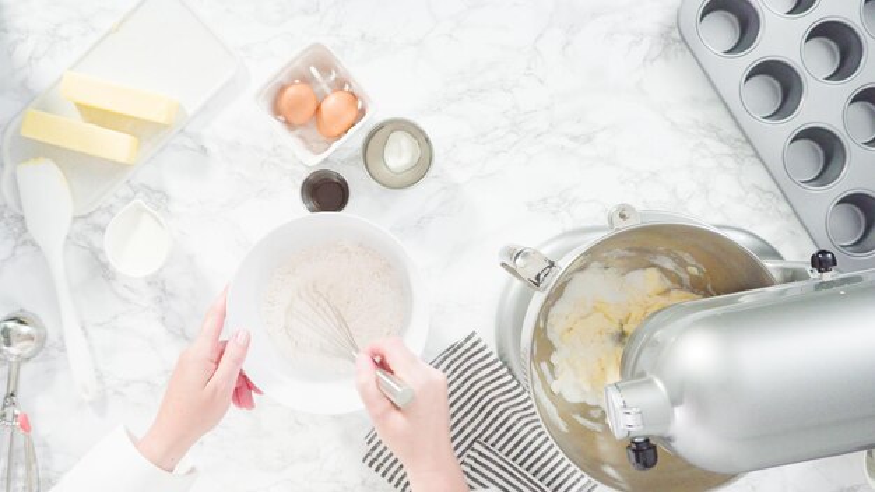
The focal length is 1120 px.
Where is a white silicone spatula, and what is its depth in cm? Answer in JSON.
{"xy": [52, 239], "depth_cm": 113.3}
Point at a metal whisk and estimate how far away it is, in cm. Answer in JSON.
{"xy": [341, 338], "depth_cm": 109.9}
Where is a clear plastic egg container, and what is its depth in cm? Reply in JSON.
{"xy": [322, 84], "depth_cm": 114.5}
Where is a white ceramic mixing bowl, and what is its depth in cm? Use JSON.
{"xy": [253, 319], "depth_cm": 108.4}
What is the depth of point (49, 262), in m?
1.137
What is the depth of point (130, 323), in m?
1.165
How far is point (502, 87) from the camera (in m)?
1.181
